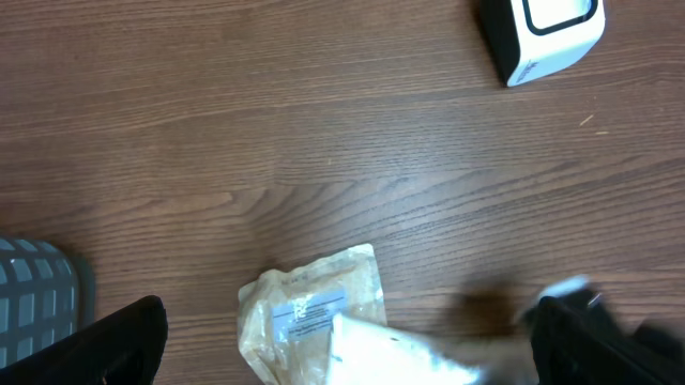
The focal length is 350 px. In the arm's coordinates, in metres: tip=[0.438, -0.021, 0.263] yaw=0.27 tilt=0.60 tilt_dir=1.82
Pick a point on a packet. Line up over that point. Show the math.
Packet: at (291, 301)
Going straight down, the gripper lands at: (338, 263)
Gap right in the image ≈ -0.044 m
Gap up in the image ≈ -0.035 m
Image right, in the arm's axes = (cos(yaw), sin(yaw)) = (cos(0.27), sin(0.27)) = (0.964, 0.267)
Image up, in the arm's axes = (-sin(yaw), cos(yaw)) = (-0.267, 0.964)
Move = gap right × image right + gap up × image up = -0.044 × (0.964, 0.267) + (-0.035) × (-0.267, 0.964) = (-0.033, -0.045) m
Target = tip + move = (0.438, -0.021) + (-0.033, -0.045) = (0.405, -0.066) m
Length of the move = √((-0.033)² + (-0.045)²) = 0.056 m
Lined up before moving (within 0.02 m)? 0.056 ≥ 0.02, so no
